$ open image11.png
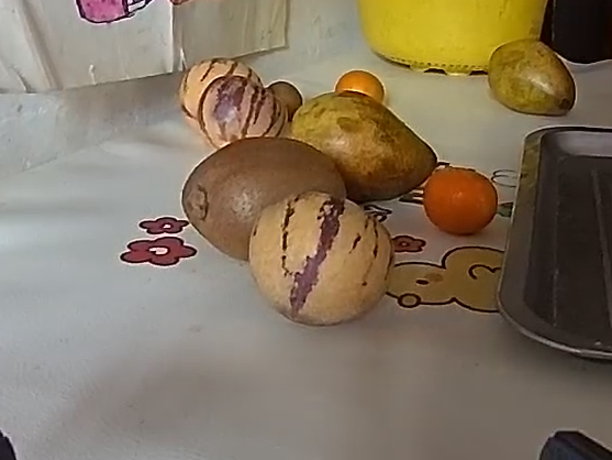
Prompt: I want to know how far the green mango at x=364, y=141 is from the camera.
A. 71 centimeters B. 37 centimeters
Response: B

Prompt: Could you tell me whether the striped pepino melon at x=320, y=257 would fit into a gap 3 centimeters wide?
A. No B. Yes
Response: A

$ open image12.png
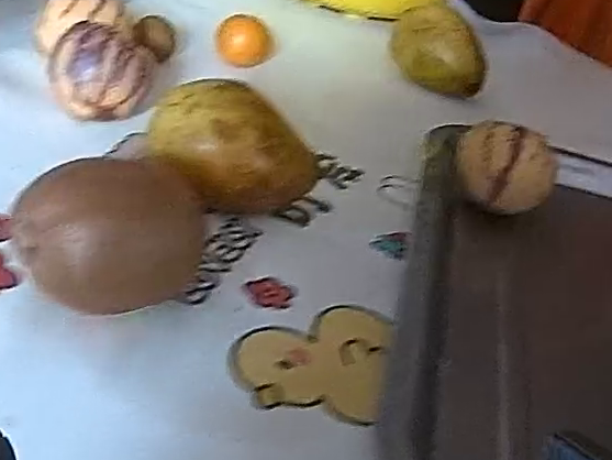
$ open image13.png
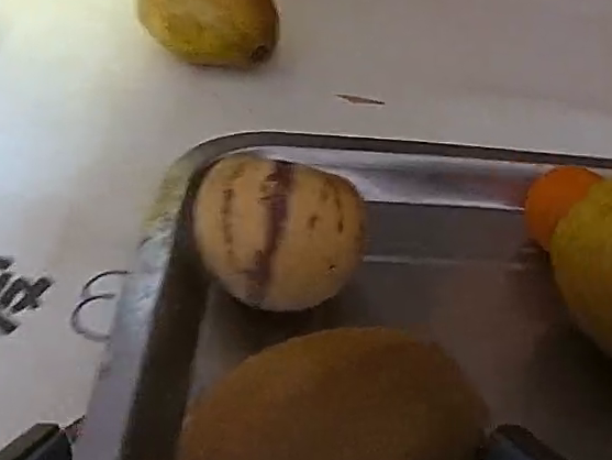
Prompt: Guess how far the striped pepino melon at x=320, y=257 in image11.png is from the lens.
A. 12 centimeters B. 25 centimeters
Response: B

